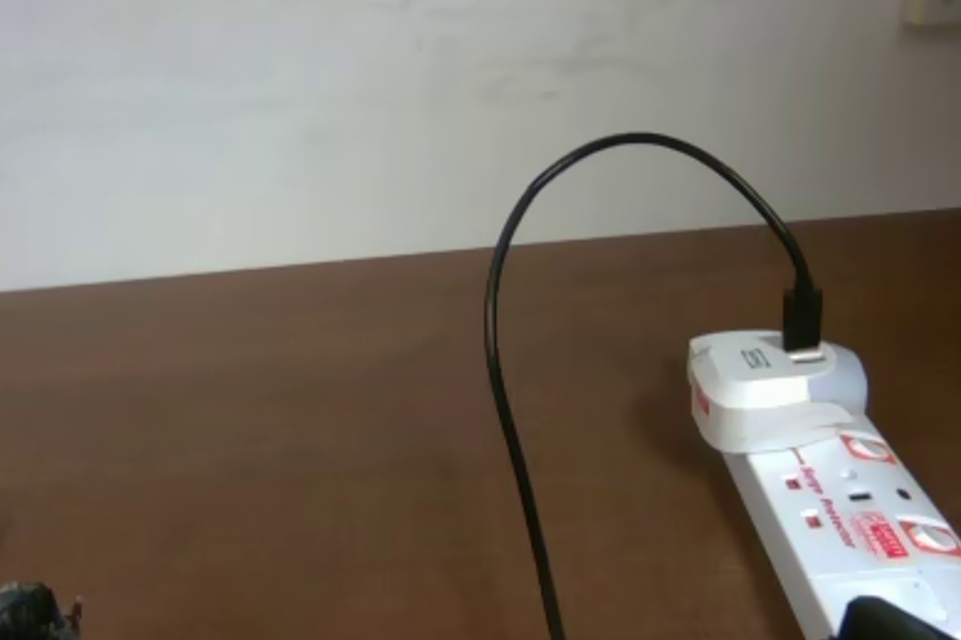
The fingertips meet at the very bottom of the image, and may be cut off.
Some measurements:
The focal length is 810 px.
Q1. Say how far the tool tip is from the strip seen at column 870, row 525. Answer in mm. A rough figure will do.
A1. 258 millimeters

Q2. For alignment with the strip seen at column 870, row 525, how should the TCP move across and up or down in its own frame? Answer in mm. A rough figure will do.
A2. 154 millimeters to the right; 116 millimeters down

